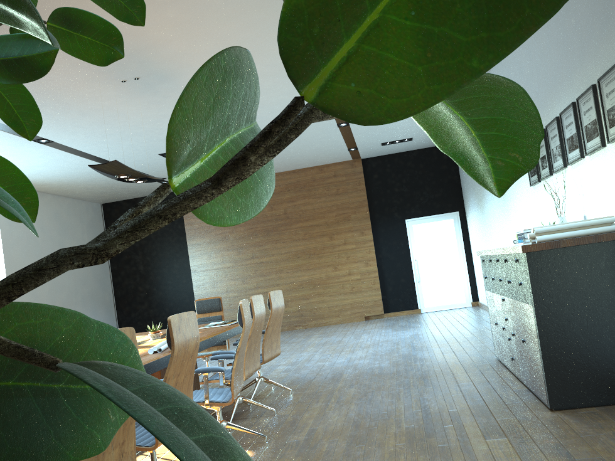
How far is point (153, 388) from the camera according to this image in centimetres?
32

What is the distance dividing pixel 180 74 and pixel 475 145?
20.8 ft

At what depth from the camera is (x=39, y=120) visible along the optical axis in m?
1.26

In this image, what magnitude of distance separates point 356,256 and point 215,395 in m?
8.70

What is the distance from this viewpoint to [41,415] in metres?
0.38

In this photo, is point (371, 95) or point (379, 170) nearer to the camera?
point (371, 95)

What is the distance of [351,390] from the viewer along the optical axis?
18.5 ft

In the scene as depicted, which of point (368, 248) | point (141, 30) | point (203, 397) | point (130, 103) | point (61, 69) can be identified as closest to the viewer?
point (203, 397)

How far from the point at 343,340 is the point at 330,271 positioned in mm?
3241

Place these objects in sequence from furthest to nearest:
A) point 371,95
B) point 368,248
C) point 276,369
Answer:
point 368,248 → point 276,369 → point 371,95

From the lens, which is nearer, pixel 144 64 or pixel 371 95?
pixel 371 95

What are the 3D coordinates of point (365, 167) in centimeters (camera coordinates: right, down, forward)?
(135, -145, 1294)

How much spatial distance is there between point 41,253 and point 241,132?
12.1 meters

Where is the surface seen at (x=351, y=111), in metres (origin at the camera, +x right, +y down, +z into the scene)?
(0.03, -0.07, 0.33)

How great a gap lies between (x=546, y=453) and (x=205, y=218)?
11.3 feet

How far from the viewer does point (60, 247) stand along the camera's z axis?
11953 millimetres

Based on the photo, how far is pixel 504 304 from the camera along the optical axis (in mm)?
5199

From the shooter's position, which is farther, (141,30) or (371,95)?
(141,30)

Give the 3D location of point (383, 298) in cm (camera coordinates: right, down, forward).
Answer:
(174, 157, 1271)

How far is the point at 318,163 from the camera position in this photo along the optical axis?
12759 millimetres

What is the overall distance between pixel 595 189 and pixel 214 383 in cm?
504

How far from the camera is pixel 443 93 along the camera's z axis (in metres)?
0.31

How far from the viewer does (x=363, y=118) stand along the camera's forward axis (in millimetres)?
329
